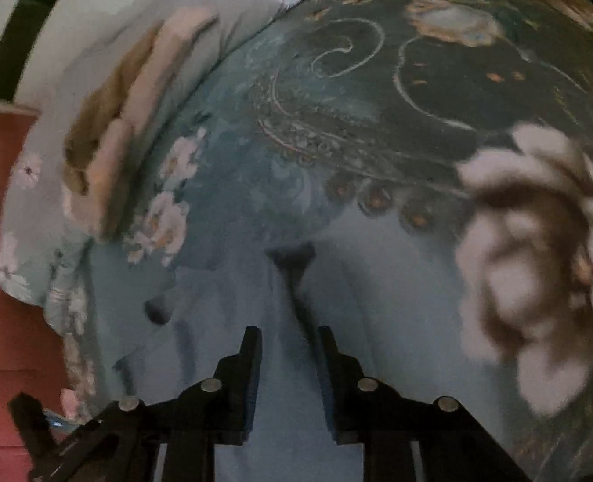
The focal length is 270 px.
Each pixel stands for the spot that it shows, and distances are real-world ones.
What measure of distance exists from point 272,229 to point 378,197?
0.262ft

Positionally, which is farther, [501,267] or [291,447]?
[291,447]

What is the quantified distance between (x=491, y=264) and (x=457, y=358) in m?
0.053

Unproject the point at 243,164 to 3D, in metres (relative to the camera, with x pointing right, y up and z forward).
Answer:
(-0.045, 0.067, 0.225)

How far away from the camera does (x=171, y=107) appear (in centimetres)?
29.8

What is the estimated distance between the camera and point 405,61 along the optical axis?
0.507ft

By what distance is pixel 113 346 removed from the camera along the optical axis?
35.0cm

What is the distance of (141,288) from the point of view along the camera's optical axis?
304 millimetres

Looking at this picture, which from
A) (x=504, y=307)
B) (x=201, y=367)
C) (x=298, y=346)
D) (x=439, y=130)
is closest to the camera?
(x=504, y=307)

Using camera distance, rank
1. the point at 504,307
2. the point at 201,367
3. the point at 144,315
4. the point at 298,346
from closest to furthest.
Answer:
1. the point at 504,307
2. the point at 298,346
3. the point at 201,367
4. the point at 144,315

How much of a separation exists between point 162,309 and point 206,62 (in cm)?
29.8

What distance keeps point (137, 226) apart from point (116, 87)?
24.3 centimetres

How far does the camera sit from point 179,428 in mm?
58

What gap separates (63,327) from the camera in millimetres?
592

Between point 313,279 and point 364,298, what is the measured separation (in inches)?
1.45

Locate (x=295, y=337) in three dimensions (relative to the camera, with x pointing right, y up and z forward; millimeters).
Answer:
(0, -64, 172)

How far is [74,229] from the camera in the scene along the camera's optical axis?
1.362ft

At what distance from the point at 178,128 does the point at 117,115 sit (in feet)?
0.486

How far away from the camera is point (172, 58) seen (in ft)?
0.832

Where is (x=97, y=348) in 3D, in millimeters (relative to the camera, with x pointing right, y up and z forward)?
(-400, -206, 400)

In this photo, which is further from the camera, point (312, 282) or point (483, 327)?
point (312, 282)

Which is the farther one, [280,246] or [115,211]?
[115,211]

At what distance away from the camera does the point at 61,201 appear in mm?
399
